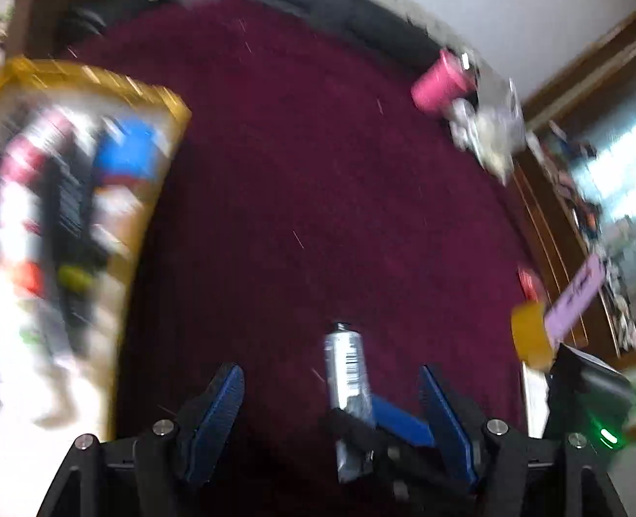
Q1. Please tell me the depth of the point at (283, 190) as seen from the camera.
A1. 25.7 cm

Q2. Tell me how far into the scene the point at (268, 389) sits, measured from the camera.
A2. 16.7 cm

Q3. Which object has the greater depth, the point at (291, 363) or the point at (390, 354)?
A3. The point at (390, 354)

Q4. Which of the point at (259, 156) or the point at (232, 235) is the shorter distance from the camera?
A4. The point at (232, 235)

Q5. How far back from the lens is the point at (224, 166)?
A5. 23.7 cm

